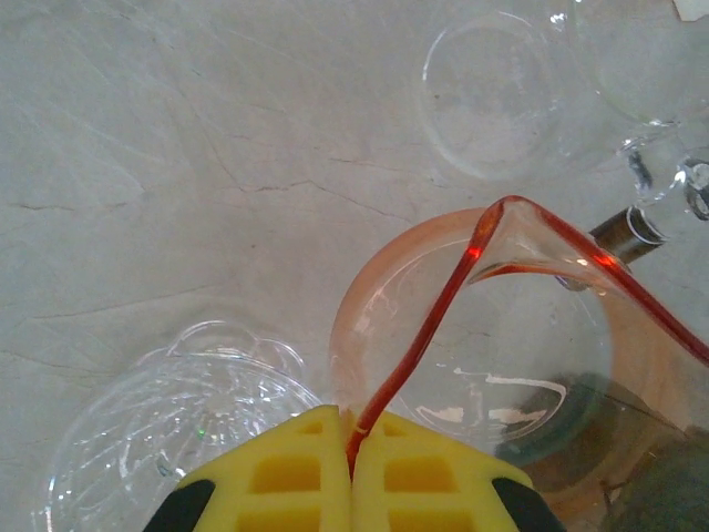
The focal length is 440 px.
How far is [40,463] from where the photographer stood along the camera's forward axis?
215 mm

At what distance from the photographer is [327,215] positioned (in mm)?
233

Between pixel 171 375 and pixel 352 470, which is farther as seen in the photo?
pixel 171 375

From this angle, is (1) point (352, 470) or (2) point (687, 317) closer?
(1) point (352, 470)

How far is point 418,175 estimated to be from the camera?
24.1 centimetres

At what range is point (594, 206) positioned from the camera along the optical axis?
266mm

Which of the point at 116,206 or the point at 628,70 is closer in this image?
the point at 116,206

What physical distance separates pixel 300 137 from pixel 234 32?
6.0 cm

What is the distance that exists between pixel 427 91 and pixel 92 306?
0.679ft

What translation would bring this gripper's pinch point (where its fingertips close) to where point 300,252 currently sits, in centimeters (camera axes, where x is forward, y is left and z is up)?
(13.9, 2.6, 4.3)

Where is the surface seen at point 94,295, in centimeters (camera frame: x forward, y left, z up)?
(21.3, 12.5, -1.4)

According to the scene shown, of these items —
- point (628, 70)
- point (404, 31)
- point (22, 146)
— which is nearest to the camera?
point (22, 146)

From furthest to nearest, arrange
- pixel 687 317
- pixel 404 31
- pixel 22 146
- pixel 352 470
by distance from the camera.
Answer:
pixel 687 317 > pixel 404 31 > pixel 22 146 > pixel 352 470

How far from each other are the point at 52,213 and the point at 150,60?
0.087 metres

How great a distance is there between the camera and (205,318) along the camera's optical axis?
225 millimetres

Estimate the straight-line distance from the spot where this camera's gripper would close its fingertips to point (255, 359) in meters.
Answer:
0.149

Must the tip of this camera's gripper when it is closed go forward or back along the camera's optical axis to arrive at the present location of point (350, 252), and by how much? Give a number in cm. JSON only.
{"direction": "forward", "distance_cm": 14.5}

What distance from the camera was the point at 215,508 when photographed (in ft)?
0.184

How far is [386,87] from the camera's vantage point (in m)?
0.233

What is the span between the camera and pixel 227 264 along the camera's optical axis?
0.738 feet

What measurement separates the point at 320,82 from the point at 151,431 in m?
0.202

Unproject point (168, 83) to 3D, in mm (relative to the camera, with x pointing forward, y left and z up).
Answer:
(211, 87, 90)

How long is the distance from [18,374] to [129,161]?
117 millimetres

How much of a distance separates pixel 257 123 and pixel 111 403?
0.529 ft

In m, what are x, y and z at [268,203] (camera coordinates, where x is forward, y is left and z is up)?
(0.226, 0.041, 0.033)

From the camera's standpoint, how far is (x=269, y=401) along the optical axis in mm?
236

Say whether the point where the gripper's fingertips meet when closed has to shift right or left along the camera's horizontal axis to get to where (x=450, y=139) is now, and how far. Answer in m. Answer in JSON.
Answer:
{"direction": "right", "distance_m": 0.056}
